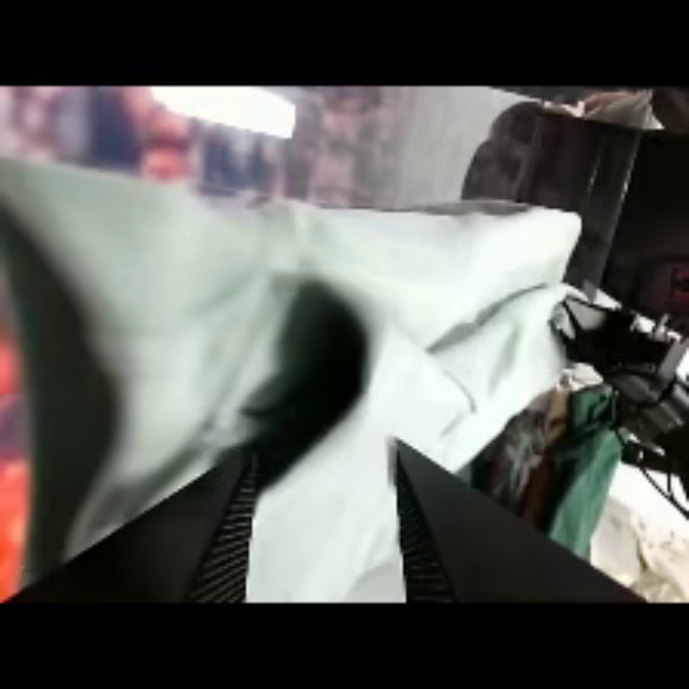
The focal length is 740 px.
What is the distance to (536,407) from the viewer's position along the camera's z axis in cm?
95.4

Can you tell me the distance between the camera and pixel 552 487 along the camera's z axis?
3.025 ft

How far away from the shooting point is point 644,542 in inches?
82.52

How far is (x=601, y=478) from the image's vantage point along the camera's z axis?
0.979 m

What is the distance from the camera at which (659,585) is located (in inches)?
79.73

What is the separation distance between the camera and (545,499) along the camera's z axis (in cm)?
92.8

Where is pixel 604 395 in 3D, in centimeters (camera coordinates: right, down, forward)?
(38.5, 5.4, 100.2)

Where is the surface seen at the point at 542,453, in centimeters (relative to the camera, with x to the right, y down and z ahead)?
(28.1, 12.4, 93.3)

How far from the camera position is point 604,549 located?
2.080 m

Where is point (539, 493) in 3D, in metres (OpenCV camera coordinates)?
(0.277, 0.175, 0.933)

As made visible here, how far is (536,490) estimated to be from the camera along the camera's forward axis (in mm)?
935

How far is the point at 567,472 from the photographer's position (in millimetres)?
902
